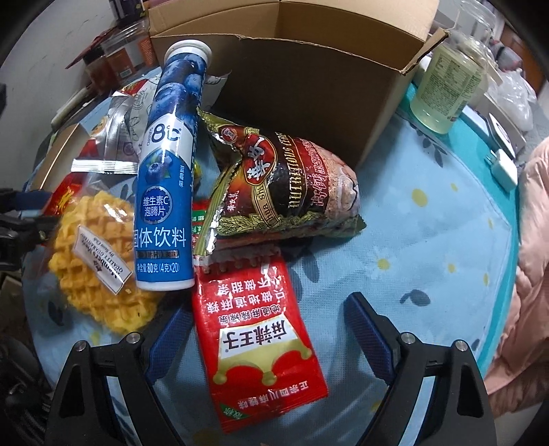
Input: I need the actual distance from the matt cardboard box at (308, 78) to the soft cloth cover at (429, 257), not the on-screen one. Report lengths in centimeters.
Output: Just about 14.9 cm.
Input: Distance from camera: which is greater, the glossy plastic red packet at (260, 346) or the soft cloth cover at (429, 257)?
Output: That would be the soft cloth cover.
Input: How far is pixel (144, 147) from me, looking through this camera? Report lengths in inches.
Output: That's 3.1 in.
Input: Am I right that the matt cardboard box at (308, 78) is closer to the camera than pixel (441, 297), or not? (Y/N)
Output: Y
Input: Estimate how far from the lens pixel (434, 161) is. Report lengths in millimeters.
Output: About 158 mm from the camera.
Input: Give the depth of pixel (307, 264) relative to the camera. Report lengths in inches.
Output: Looks like 5.0 in.
